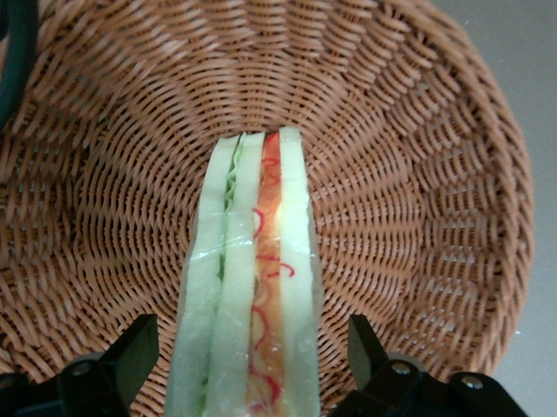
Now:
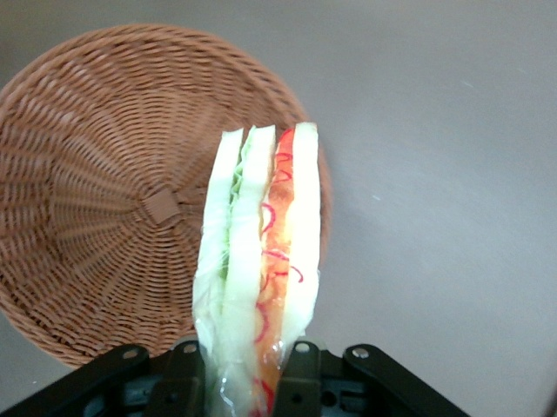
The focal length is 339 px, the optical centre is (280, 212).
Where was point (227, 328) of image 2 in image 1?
moved
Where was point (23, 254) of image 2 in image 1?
[21, 219]
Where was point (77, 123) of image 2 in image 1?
[180, 60]
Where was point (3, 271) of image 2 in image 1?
out of view
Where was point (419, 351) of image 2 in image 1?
out of view
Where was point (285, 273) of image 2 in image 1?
moved
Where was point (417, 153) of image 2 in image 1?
out of view
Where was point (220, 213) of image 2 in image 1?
moved
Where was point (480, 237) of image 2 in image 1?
out of view
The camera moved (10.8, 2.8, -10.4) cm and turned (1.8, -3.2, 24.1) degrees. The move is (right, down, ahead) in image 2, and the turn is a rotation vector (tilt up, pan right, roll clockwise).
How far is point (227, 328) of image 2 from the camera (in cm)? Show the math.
In image 1: it moved, so can't triangulate
Depth by eye ≈ 11.8 cm
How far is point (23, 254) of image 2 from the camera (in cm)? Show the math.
In image 1: (21, 219)
Lens distortion: small
Without the rotation = (21, 219) rotated by (-1.8, 3.2, -24.1) degrees = (74, 327)
Disparity in y = 327 - 254 = 73 px
Pixels from centre = 327 - 212 = 115 px
Depth = (focal length × move down - pixels from centre × move ahead) / disparity = (339 × 2.8 - 115 × (-10.4)) / 73 = (949.2 - (-1196)) / 73 = 2145.2 / 73 = 29.4 cm
